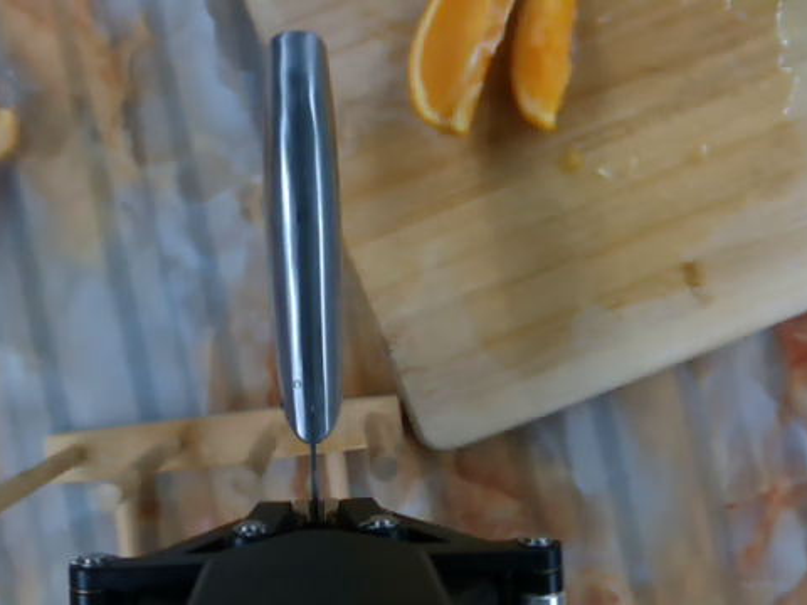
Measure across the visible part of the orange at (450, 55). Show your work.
Physical span ≈ 3.4 cm
Endpoints: (412, 41), (486, 68)
Span in pixels = sqrt((486 - 412)^2 + (68 - 41)^2) = 79 px
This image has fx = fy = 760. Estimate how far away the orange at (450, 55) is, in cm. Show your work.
Distance = focal length * physical span / span in pixels = 760 * 3.4 / 79 = 32.7 cm
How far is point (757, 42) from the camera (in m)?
0.327
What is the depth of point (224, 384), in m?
0.347
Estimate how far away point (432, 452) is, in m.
0.346
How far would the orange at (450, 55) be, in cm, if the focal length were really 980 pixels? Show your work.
Distance = focal length * physical span / span in pixels = 980 * 3.4 / 79 = 42.2 cm
